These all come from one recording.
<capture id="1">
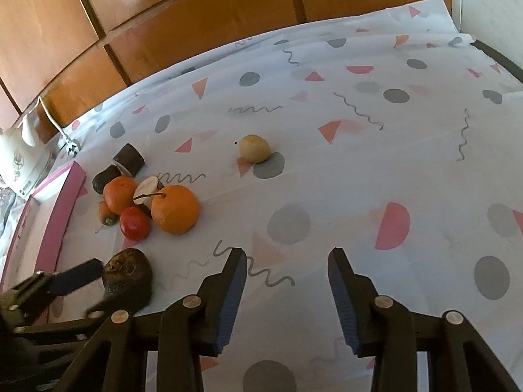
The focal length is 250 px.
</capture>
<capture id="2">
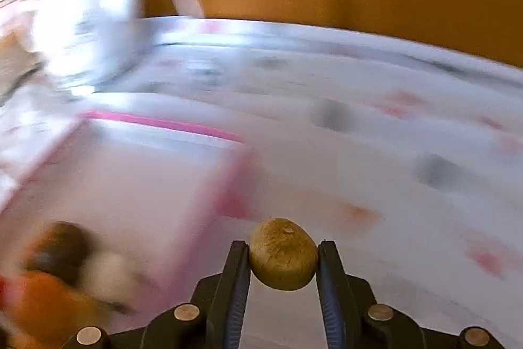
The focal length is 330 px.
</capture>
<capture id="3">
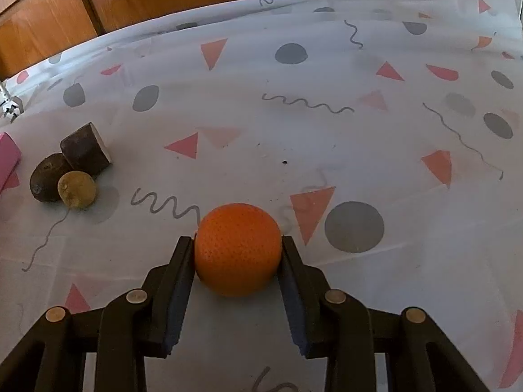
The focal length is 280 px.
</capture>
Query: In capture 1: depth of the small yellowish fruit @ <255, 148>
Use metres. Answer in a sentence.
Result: It's 0.210 meters away.
